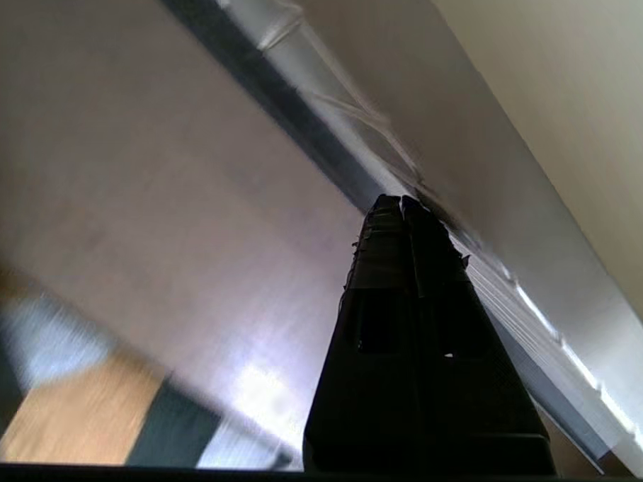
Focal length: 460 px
Depth of the spot at pixel x=303, y=396 from the viewer? [centimetres]
60.3 cm
At what distance from the camera does the spot at pixel x=18, y=437 appear? [centimetres]
55.0 cm
What's the distance to the spot at pixel x=293, y=433 from the camera position? [centimetres]
61.7 cm
Give me the range from the camera to the spot at pixel x=325, y=330. [centimetres]
58.2 cm
Q: distance between the spot at pixel x=18, y=437 and the spot at pixel x=293, y=433? [centimetres]
31.9 cm
